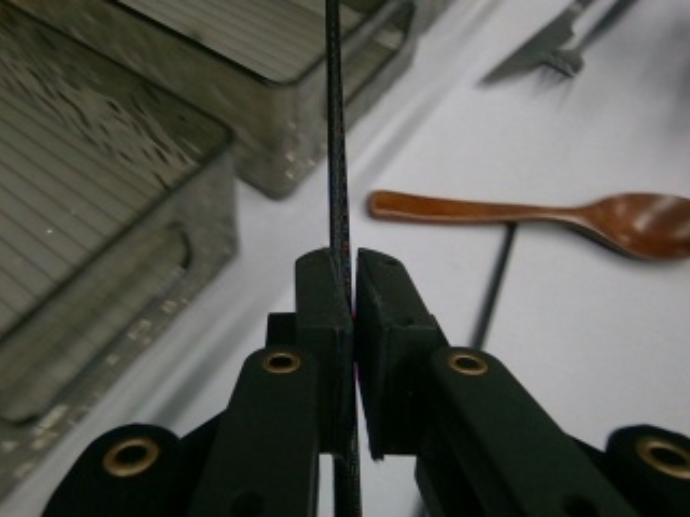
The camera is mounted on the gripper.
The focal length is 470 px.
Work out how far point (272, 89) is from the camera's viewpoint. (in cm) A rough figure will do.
18
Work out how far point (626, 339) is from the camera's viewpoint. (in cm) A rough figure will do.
23
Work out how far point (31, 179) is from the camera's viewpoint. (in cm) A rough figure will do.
23
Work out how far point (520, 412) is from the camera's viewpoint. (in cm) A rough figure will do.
6
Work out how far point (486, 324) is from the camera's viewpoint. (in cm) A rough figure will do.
23
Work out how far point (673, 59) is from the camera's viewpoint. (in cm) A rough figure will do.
36
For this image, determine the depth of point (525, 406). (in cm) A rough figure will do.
6
